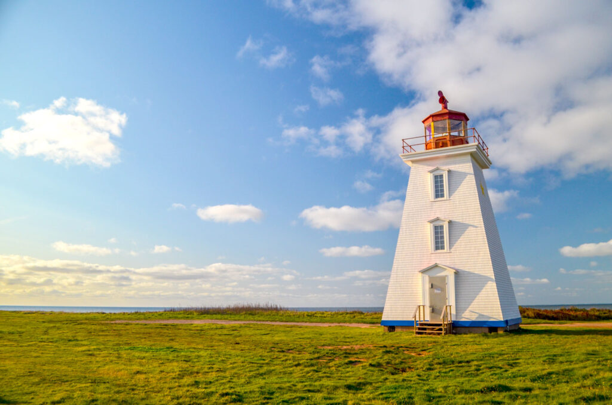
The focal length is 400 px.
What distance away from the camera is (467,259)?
71.9 feet

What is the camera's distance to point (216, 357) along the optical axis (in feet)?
45.7

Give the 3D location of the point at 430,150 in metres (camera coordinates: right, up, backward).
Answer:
(7.38, 3.08, -24.02)

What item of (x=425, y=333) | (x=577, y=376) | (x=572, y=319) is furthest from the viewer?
(x=572, y=319)

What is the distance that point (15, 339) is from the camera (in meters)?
18.6

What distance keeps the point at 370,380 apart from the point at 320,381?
1313mm

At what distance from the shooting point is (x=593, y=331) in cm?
2161

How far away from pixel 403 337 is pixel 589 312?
26.1m

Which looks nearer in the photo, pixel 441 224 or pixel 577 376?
pixel 577 376

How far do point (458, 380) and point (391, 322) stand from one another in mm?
12696

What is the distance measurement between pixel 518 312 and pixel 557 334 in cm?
380

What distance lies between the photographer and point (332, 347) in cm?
1634

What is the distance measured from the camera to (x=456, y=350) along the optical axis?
1488cm

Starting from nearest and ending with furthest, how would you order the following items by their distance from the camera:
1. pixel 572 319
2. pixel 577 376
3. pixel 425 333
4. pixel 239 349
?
pixel 577 376, pixel 239 349, pixel 425 333, pixel 572 319

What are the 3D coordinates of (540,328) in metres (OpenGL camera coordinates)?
(14.14, -7.58, -24.31)

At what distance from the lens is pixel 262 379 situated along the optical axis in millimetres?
10734

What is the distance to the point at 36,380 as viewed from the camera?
10023mm

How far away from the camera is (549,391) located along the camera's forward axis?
8.68 m

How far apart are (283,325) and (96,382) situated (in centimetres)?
1933

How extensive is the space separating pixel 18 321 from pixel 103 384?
1032 inches

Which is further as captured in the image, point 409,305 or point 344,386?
point 409,305

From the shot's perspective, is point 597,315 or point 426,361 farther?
point 597,315

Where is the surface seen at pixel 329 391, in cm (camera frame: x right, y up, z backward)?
(54, -447, -953)
